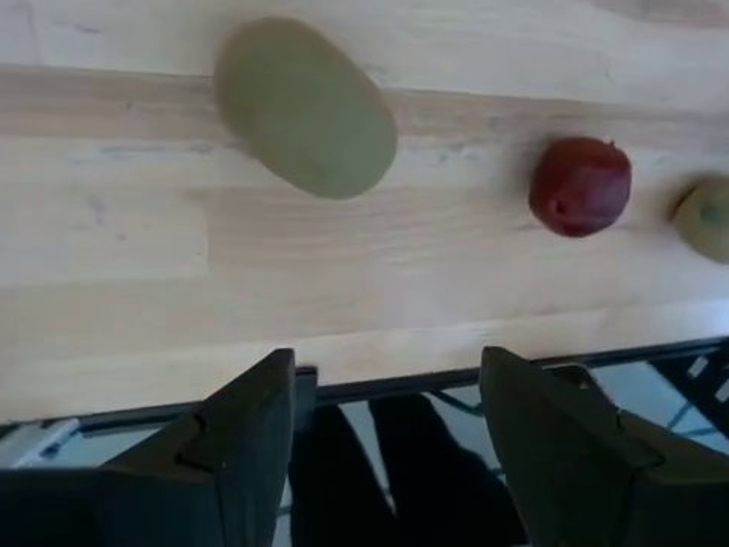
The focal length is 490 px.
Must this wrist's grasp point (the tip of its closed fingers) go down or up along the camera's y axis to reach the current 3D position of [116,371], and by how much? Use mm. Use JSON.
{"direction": "down", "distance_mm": 33}

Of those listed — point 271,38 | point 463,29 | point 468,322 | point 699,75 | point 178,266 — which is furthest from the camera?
point 468,322

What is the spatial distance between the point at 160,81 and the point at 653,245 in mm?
313

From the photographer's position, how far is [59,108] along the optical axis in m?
0.175

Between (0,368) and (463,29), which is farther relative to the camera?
(0,368)

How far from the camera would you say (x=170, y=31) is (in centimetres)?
17.1

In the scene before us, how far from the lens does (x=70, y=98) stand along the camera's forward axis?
0.174m

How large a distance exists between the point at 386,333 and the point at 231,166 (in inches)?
5.70

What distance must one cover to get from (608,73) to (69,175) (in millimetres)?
245

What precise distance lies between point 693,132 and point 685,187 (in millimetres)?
39

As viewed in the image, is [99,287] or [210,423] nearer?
[210,423]

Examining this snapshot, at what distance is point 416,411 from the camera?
0.356m

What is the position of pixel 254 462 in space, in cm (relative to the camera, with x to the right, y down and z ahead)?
(-1.7, 2.8, 7.3)

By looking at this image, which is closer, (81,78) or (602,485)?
(602,485)

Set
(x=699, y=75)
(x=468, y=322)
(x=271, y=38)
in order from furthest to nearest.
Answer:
(x=468, y=322), (x=699, y=75), (x=271, y=38)

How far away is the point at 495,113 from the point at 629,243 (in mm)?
152

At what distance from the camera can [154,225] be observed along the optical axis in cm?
21.4

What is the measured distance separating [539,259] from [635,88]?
4.08 inches

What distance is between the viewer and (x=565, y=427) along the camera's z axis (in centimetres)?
7.3

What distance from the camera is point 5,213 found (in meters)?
0.190

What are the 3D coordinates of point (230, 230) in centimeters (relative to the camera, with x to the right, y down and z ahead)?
(-6.3, -2.0, 22.7)

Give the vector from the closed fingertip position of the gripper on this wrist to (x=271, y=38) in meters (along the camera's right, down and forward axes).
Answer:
(-0.034, -0.095, 0.046)

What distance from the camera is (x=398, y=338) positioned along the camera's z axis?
311mm

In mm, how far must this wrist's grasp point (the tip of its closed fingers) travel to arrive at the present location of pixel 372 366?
214

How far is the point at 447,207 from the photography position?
0.851 feet

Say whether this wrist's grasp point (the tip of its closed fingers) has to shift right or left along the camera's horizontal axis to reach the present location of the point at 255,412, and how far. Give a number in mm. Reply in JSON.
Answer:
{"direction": "left", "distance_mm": 21}

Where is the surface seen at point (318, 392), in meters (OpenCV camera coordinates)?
(-0.030, 0.077, 0.317)
